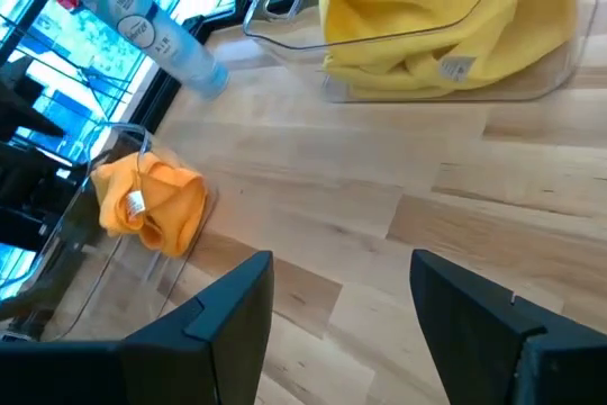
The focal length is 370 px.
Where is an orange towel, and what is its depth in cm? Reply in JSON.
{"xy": [154, 203], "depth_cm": 36.3}
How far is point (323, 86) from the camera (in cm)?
40.2
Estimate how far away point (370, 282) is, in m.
0.27
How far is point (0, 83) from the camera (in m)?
0.34
